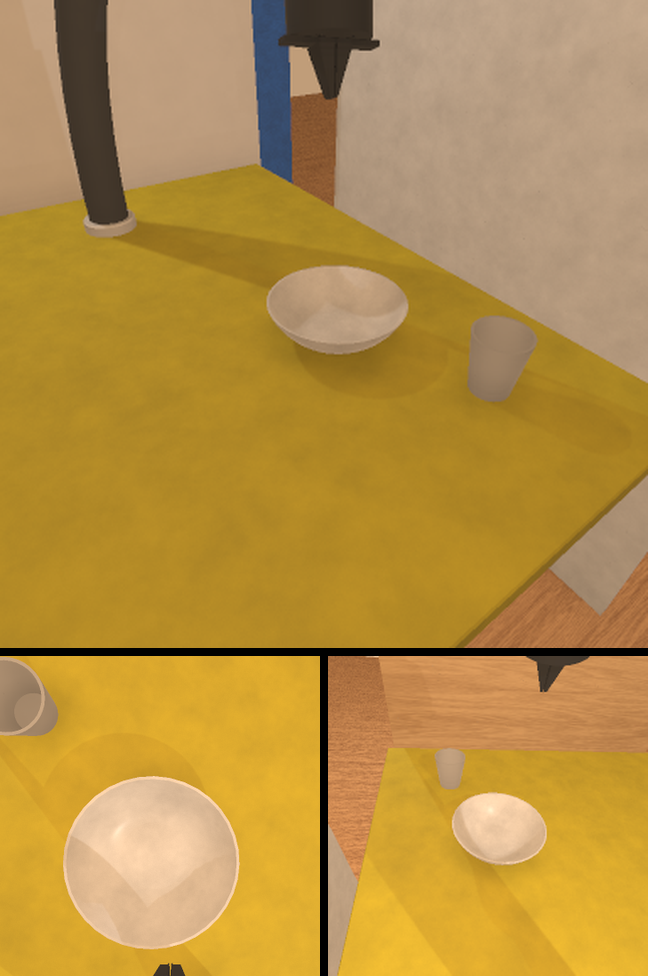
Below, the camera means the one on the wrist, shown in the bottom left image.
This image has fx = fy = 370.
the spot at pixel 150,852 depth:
17 in.
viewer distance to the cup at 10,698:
17 in.
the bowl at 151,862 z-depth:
17 in.
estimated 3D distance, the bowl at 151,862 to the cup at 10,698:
9 in.
